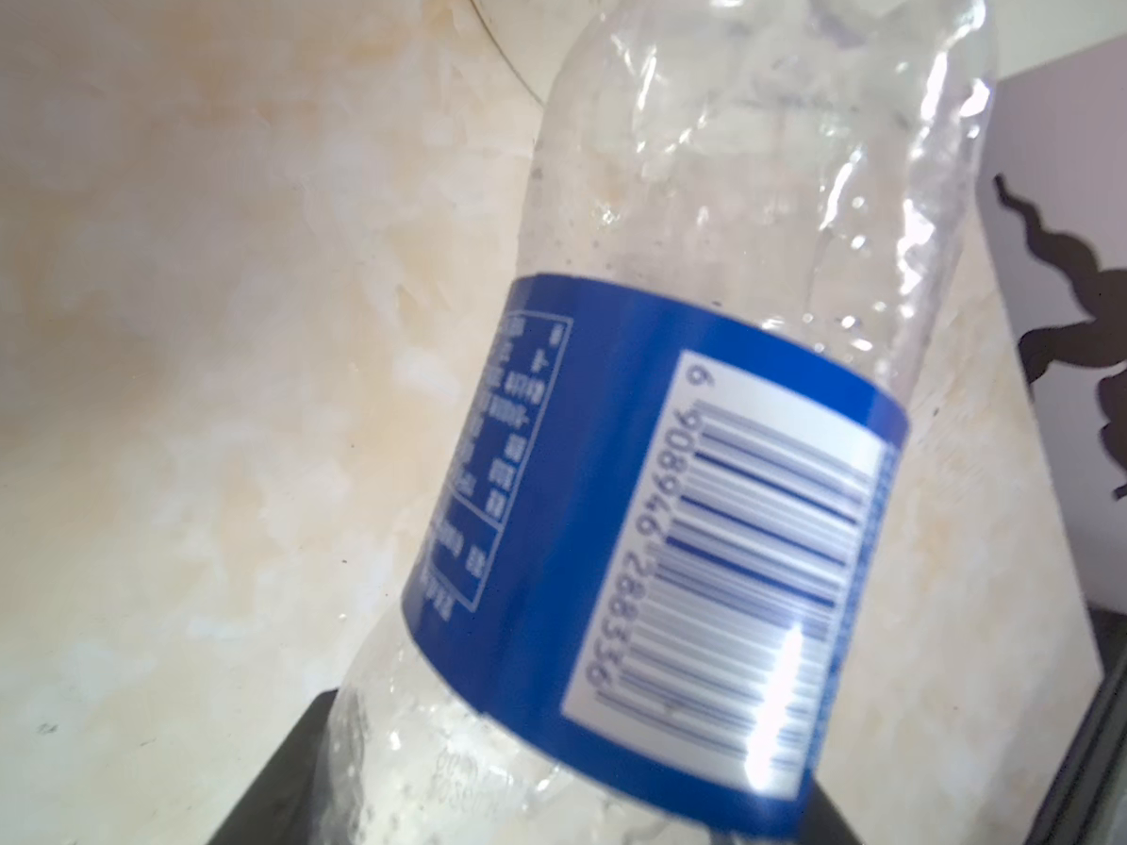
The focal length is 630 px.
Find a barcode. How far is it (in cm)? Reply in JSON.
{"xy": [704, 663], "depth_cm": 5.6}
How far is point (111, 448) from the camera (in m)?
0.17
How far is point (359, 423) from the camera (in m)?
0.20
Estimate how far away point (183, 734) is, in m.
0.17
